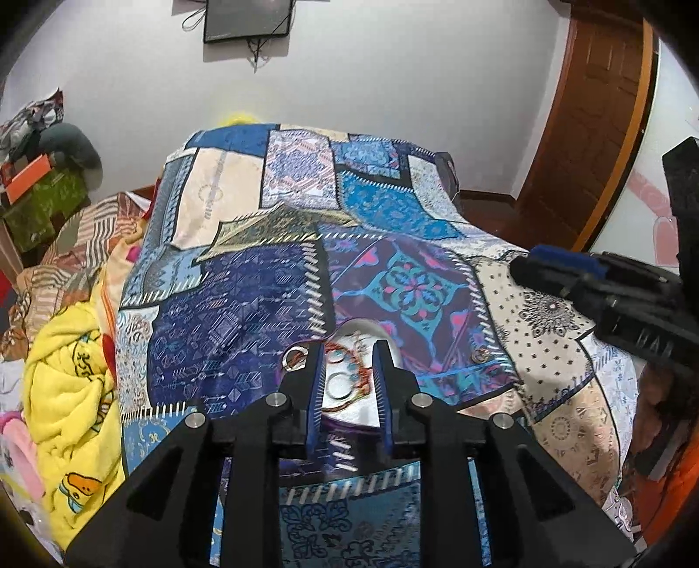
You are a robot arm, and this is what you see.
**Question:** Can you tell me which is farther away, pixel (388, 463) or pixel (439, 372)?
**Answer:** Pixel (439, 372).

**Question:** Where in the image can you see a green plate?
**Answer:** Not in the image.

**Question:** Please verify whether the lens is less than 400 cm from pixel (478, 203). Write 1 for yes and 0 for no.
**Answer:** 1

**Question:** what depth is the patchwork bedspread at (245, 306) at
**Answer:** Roughly 24.1 cm.

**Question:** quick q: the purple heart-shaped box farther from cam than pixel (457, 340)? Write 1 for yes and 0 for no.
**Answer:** 0

